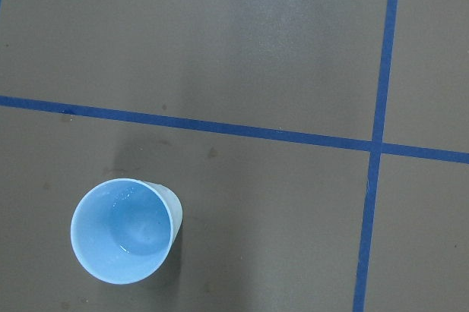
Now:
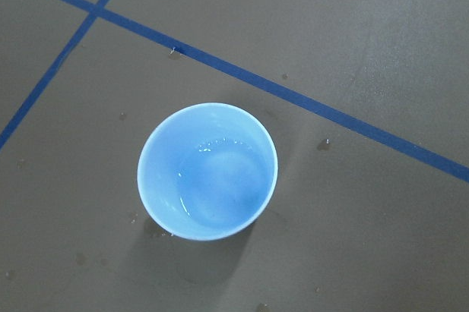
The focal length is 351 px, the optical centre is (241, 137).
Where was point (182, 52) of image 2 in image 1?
[71, 113]
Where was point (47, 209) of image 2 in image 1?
[20, 279]
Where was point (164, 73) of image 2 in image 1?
[64, 137]
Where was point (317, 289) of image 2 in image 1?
[240, 258]
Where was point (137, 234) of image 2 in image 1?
hidden
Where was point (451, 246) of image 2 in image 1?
[319, 195]
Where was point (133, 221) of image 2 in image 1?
hidden
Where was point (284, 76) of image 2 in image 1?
[164, 106]
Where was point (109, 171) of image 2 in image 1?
[55, 233]
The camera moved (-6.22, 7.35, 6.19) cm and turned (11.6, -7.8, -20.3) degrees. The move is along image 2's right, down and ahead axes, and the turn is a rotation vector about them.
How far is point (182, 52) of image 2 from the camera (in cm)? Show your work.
Match in image 1: (71, 113)
Lens distortion: small
Corrected for the turn = (71, 113) rotated by (-11.6, 7.8, 20.3) degrees = (132, 136)
Shift in y = 136 - 52 = 84 px
Pixels from centre = 136 - 137 = -1 px
Depth = (focal length * move down - pixels from centre * move ahead) / shift = (351 * 7.35 - (-1) * 6.19) / 84 = (2579.85 - (-6.19)) / 84 = 2586.04 / 84 = 30.8 cm
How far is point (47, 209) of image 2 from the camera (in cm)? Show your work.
Match in image 1: (20, 279)
Lens distortion: small
Corrected for the turn = (20, 279) rotated by (-11.6, 7.8, 20.3) degrees = (20, 271)
Shift in y = 271 - 209 = 62 px
Pixels from centre = 271 - 137 = 134 px
Depth = (focal length * move down - pixels from centre * move ahead) / shift = (351 * 7.35 - 134 * 6.19) / 62 = (2579.85 - 829.46) / 62 = 1750.39 / 62 = 28.2 cm
